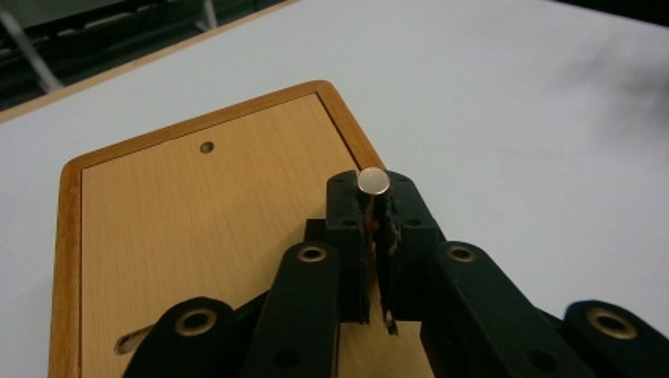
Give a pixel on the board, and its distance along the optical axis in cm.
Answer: <196, 229>, 10.4 cm
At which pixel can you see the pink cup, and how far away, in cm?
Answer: I don't see a pink cup.
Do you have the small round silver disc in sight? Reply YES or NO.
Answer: YES
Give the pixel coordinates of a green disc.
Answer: I can't spot any green disc.
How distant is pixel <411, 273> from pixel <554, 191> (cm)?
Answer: 22.8 cm
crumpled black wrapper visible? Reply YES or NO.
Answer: NO
